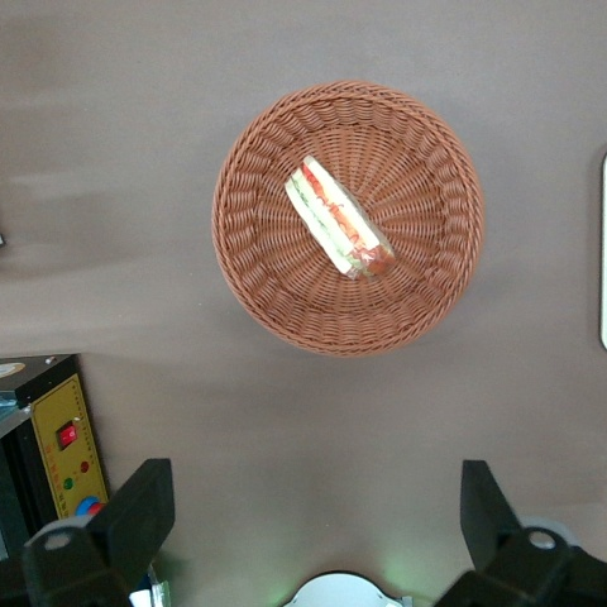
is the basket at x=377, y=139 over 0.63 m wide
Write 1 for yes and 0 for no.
0
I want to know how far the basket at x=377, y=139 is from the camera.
0.545 m
